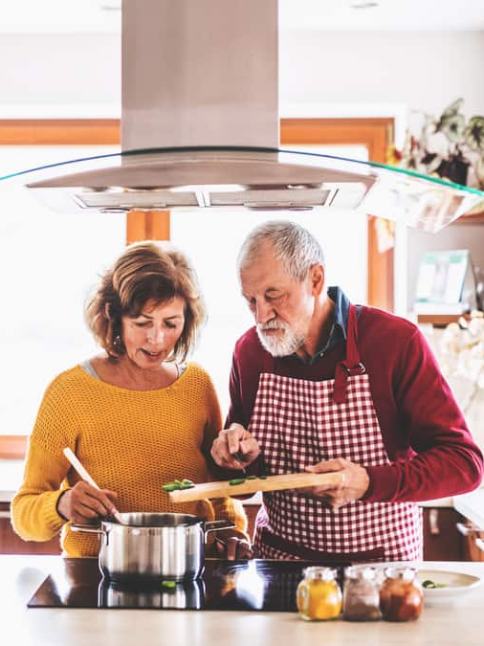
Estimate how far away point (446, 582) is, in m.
2.020
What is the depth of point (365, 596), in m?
1.825
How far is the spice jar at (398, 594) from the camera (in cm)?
180.4
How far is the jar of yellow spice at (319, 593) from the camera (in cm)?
181.2
